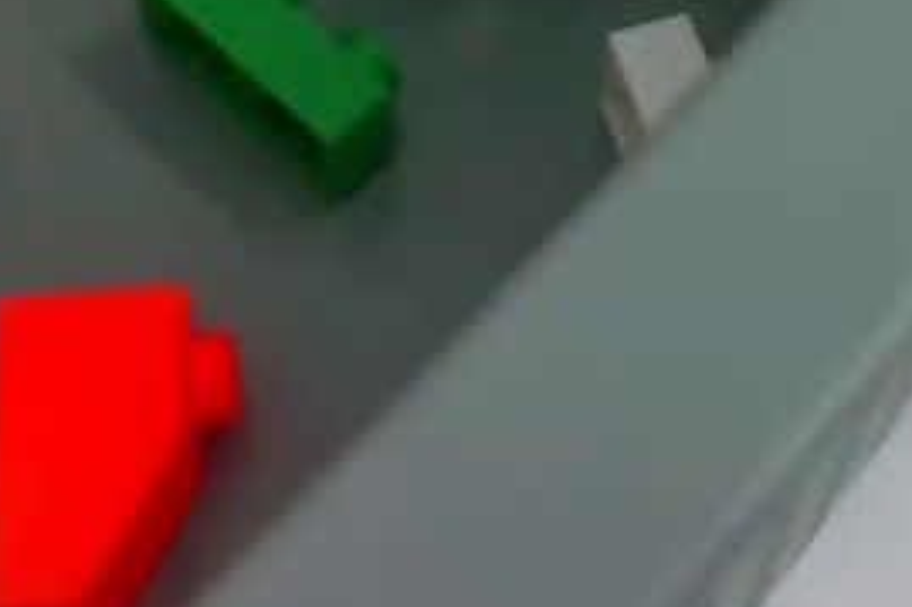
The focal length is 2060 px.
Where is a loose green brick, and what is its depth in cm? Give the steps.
Position in the image: (272, 62)
Edge pixels: (229, 102), (311, 11)
Size in pixels = √((311 - 229)² + (102 - 11)²) = 122 px
True size ≈ 1.3 cm
Depth = focal length · true size / size in pixels = 2060 · 1.3 / 122 = 22.0 cm
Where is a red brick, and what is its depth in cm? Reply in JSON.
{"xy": [83, 449], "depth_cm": 18.8}
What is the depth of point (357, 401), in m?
0.207
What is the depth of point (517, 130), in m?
0.223
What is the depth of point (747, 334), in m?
0.064
